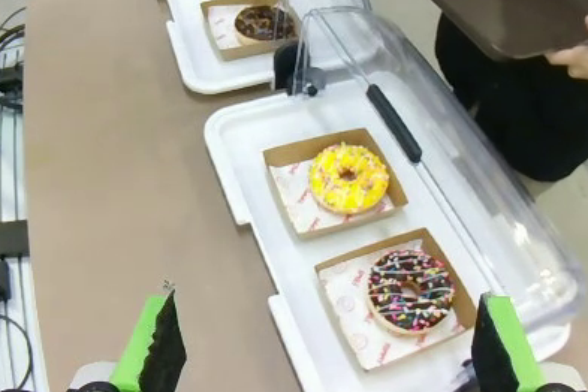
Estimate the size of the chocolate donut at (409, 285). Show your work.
True size ≈ 9.1 cm
Opposite edges: (368, 292), (454, 292)
Size in pixels = 454 - 368 = 86 px
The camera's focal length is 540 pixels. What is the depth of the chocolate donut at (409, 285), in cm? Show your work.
Depth = focal length × true size / size in pixels = 540 × 9.1 / 86 = 57.1 cm
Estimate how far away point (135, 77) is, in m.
0.787
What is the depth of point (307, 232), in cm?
60.4
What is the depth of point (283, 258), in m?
0.594
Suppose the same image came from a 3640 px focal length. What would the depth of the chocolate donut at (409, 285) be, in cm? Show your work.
Depth = focal length × true size / size in pixels = 3640 × 9.1 / 86 = 385.2 cm
